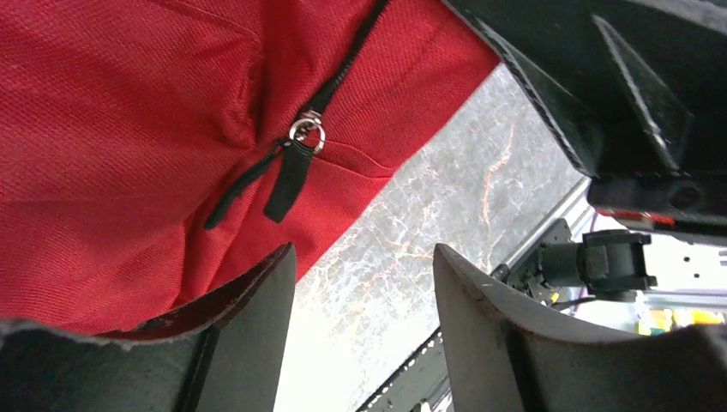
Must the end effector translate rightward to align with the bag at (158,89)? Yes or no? No
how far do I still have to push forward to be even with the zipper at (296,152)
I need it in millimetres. 20 millimetres
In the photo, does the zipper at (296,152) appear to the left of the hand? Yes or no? Yes
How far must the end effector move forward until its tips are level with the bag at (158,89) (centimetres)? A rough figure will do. 2 centimetres
